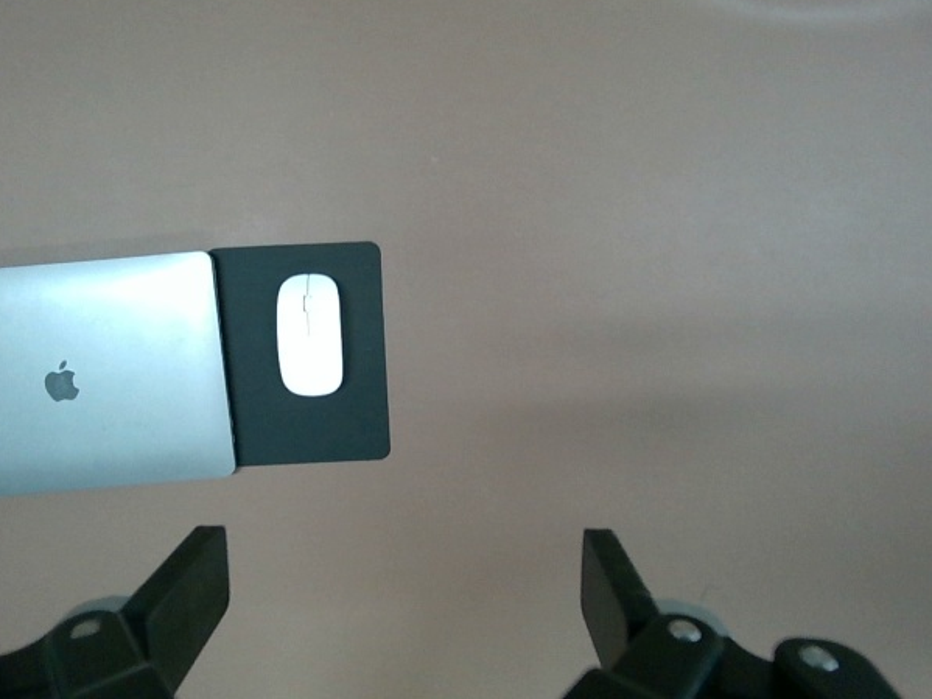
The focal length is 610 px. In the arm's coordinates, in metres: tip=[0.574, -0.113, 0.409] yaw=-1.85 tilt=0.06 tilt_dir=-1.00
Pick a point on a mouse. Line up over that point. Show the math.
Mouse: pixel (310, 335)
Spot straight below the gripper: (414, 379)
Offset right in the image ≈ -0.096 m
Offset up in the image ≈ 0.045 m
Image right, in the arm's axes = (cos(yaw), sin(yaw)) = (cos(-1.85), sin(-1.85)) = (-0.276, -0.961)
Image up, in the arm's axes = (-sin(yaw), cos(yaw)) = (0.961, -0.276)
Move = offset right * image right + offset up * image up = -0.096 * (-0.276, -0.961) + 0.045 * (0.961, -0.276) = (0.070, 0.080) m
Target = tip + move = (0.574, -0.113) + (0.070, 0.080) = (0.644, -0.033) m
Length of the move = sqrt(0.070^2 + 0.080^2) = 0.106 m
Already lined up (within 0.02 m)? 0.106 >= 0.02, so no
